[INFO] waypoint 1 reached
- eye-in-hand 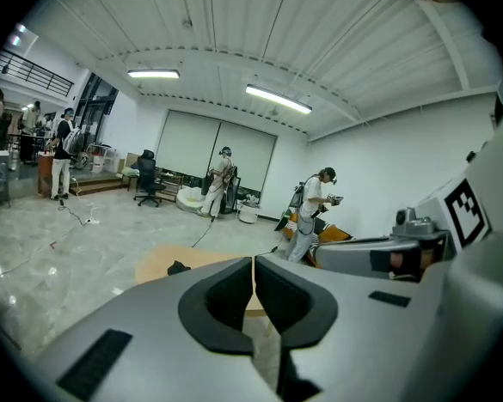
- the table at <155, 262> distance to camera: 0.7 m
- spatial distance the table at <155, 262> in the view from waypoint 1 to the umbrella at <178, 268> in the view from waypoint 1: 0.2 m
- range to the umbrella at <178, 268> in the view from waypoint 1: 0.6 m
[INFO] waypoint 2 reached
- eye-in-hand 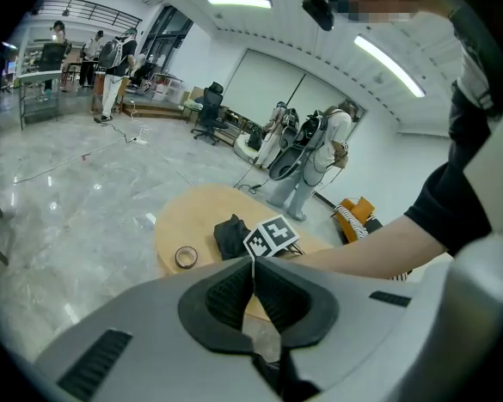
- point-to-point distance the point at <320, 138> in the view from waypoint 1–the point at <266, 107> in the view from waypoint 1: 1.7 m
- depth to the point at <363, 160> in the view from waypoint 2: 2.5 m
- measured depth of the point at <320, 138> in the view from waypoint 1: 3.1 m
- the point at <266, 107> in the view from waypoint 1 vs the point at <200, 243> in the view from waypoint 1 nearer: The point at <200, 243> in the view from waypoint 1
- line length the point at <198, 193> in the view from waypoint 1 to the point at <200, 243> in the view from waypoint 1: 1.8 m
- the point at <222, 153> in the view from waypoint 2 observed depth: 2.3 m
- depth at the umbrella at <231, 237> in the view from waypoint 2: 0.4 m
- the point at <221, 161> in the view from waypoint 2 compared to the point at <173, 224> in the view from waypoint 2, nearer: The point at <173, 224> in the view from waypoint 2
